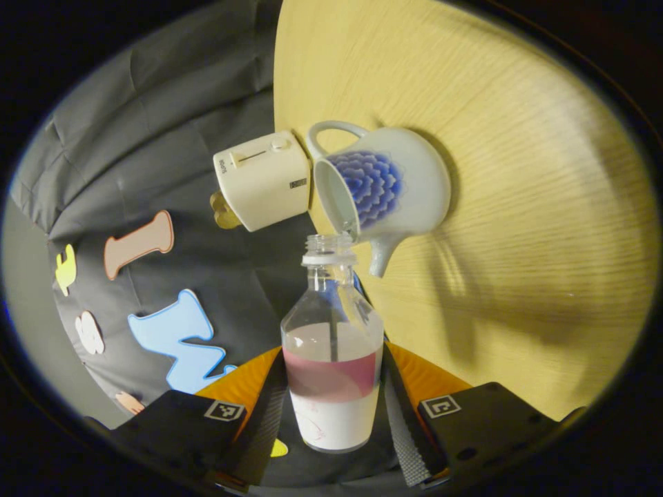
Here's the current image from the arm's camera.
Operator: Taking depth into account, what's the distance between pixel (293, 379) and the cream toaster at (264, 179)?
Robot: ~34.5 cm
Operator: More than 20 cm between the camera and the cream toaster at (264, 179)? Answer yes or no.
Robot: yes
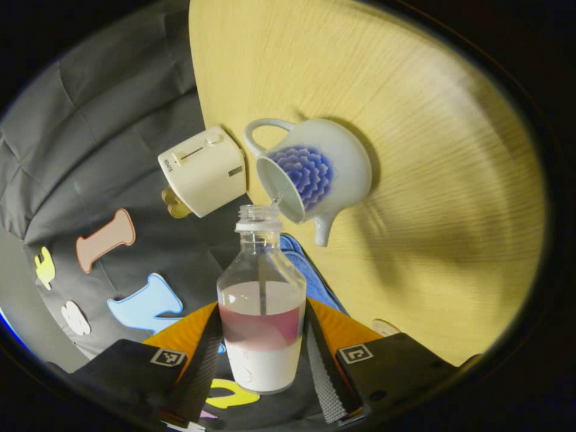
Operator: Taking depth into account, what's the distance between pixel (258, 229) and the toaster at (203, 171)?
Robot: ~28.9 cm
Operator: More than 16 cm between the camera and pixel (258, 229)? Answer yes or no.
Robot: no
